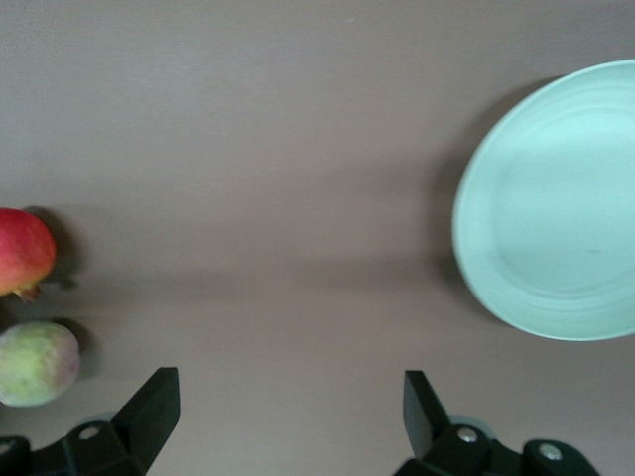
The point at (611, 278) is 0.00 metres above the tabletop.
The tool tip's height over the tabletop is 0.20 metres.
